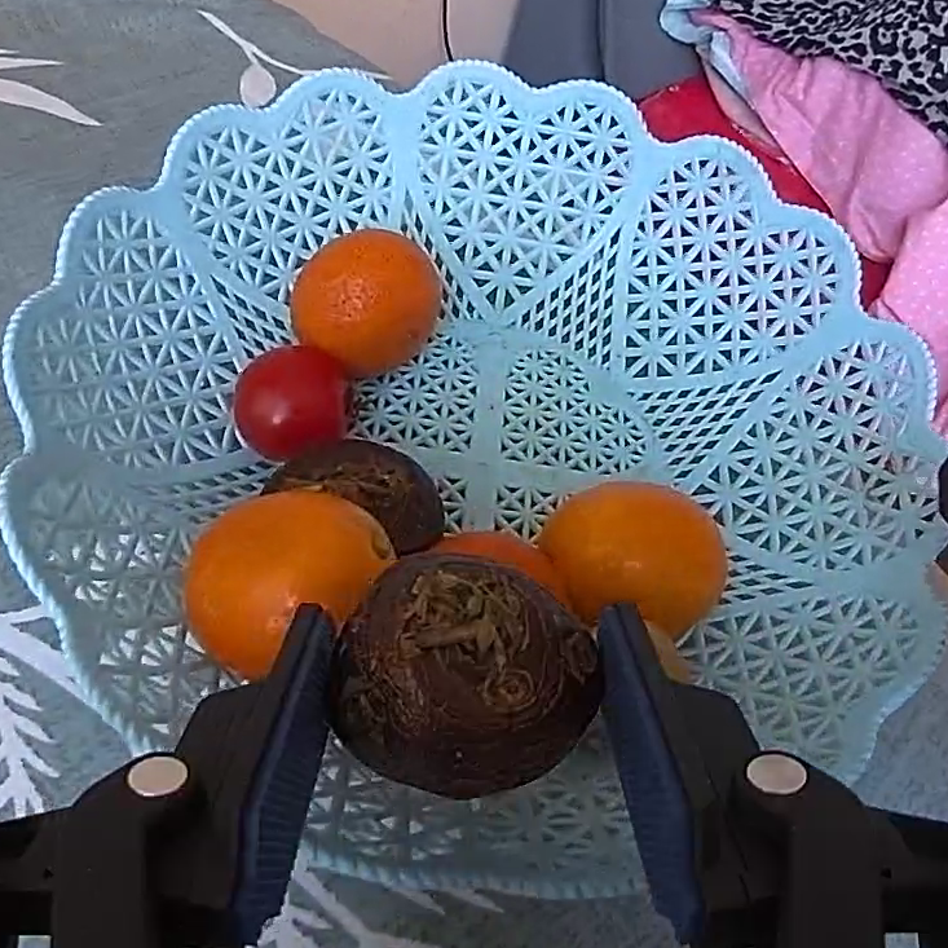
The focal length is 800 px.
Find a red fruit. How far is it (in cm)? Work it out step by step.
Position in the image: (291, 404)
Opposite edges: (235, 422), (345, 378)
Size in the image = sqrt((345 - 235)^2 + (422 - 378)^2) = 118 px
Physical size: about 2.9 cm
Depth = focal length * physical size / size in the image = 800 * 2.9 / 118 = 19.7 cm
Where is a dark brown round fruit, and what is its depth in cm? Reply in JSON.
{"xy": [471, 684], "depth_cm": 10.3}
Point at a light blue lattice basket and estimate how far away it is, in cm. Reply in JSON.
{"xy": [651, 317], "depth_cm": 23.4}
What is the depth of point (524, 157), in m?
0.234
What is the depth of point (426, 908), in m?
0.140
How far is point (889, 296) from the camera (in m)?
1.024
